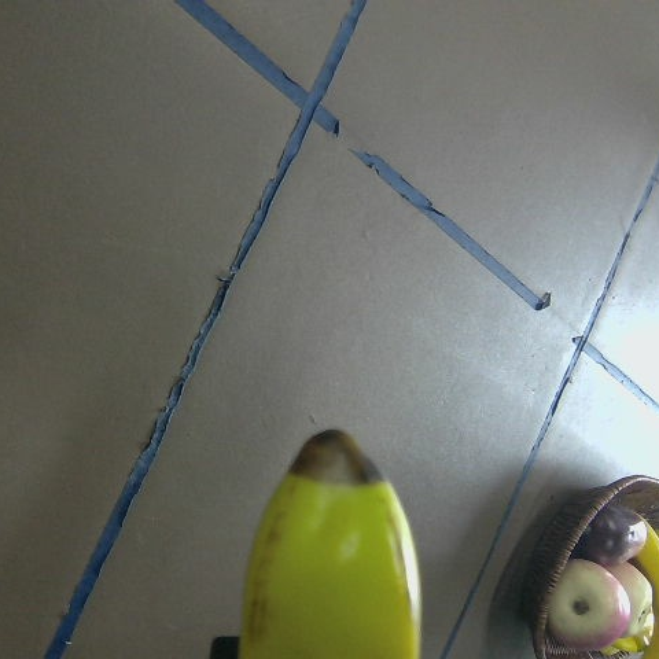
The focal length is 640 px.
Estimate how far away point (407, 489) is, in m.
0.501
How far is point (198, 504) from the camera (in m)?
0.383
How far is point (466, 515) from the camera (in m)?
0.558
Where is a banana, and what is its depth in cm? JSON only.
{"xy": [331, 589], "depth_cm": 13.2}
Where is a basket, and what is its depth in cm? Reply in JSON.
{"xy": [651, 497], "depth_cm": 71.5}
